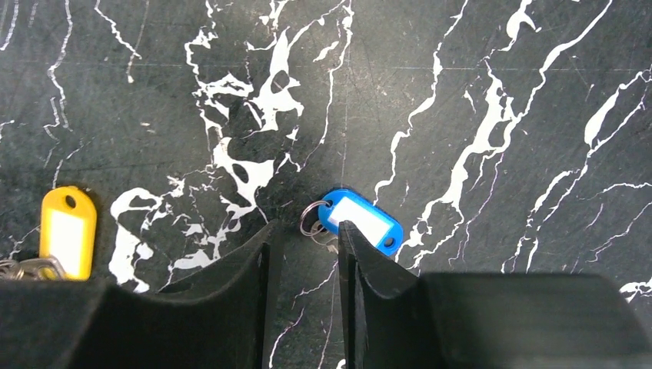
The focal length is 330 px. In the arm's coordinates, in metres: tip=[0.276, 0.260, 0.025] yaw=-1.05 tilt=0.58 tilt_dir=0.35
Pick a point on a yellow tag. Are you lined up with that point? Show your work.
Yellow tag: pixel (68, 231)
Spot straight below the gripper: (307, 217)
Error right in the picture ≈ -0.101 m
Error up in the picture ≈ 0.004 m
Picture right, in the arm's axes = (cos(yaw), sin(yaw)) = (cos(-1.05), sin(-1.05)) = (0.498, -0.867)
Picture up, in the arm's axes = (-sin(yaw), cos(yaw)) = (0.867, 0.498)
Move = error right × picture right + error up × picture up = -0.101 × (0.498, -0.867) + 0.004 × (0.867, 0.498) = (-0.047, 0.090) m
Target = tip + move = (0.276, 0.260) + (-0.047, 0.090) = (0.229, 0.350) m
Length of the move = √((-0.047)² + 0.090²) = 0.102 m
Lined up (within 0.02 m)? 0.102 ≥ 0.02, so no
